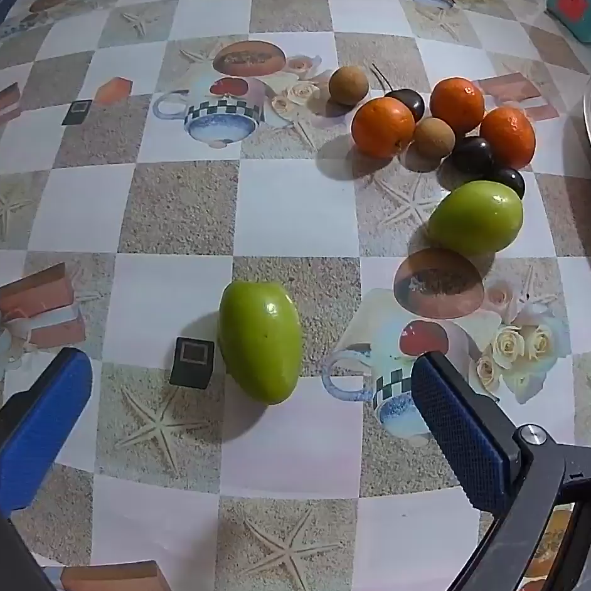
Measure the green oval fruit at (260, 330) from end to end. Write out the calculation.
Real size ≈ 5.2 cm
Endpoints: (260, 282), (260, 402)
Size in the image = 402 − 282 = 120 px
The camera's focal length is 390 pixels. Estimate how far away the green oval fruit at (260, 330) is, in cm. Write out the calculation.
Depth = focal length × real size ÷ size in the image = 390 × 5.2 ÷ 120 = 16.9 cm
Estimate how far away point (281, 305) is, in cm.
16.2
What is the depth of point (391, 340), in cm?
17.8
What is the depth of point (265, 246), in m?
0.205
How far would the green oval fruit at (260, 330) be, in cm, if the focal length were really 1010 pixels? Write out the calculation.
Depth = focal length × real size ÷ size in the image = 1010 × 5.2 ÷ 120 = 43.8 cm
